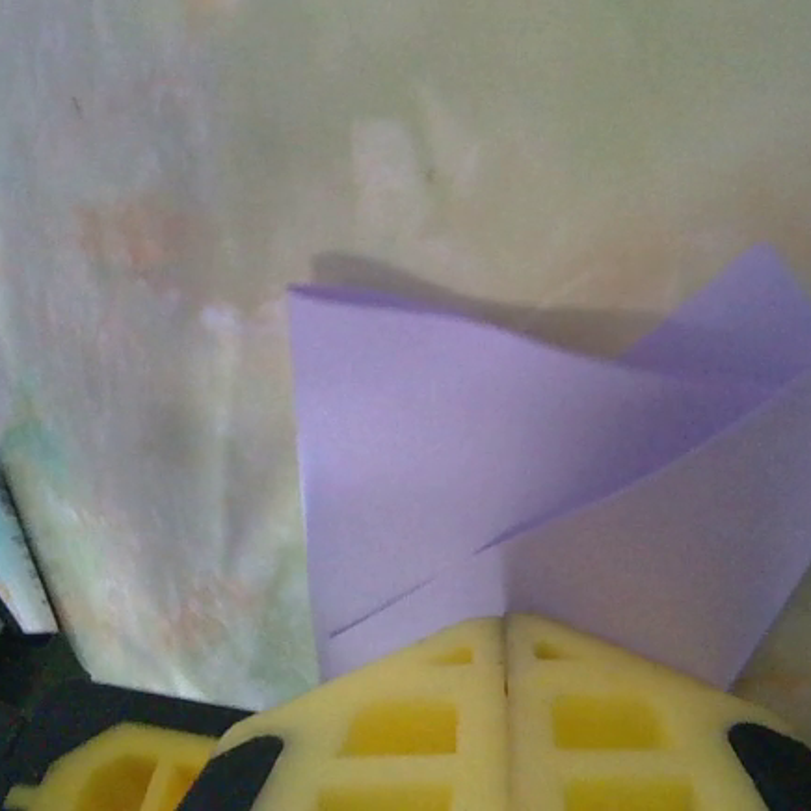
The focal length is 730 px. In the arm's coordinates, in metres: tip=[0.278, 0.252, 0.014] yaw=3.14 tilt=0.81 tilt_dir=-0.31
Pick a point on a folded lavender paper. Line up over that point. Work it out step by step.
Folded lavender paper: pixel (451, 441)
Spot straight below the gripper: (522, 638)
Gap right in the picture ≈ -0.009 m
Gap up in the picture ≈ 0.026 m
Picture right, in the arm's axes = (cos(yaw), sin(yaw)) = (cos(3.14), sin(3.14)) = (-1.000, 0.002)
Picture up, in the arm's axes = (-sin(yaw), cos(yaw)) = (-0.002, -1.000)
Move = gap right · picture right + gap up · picture up = -0.009 · (-1.000, 0.002) + 0.026 · (-0.002, -1.000) = (0.009, -0.026) m
Goal = tip + move = (0.278, 0.252) + (0.009, -0.026) = (0.287, 0.226) m
Length of the move = √(0.009² + (-0.026)²) = 0.028 m
Already lined up (within 0.02 m)? 0.028 ≥ 0.02, so no
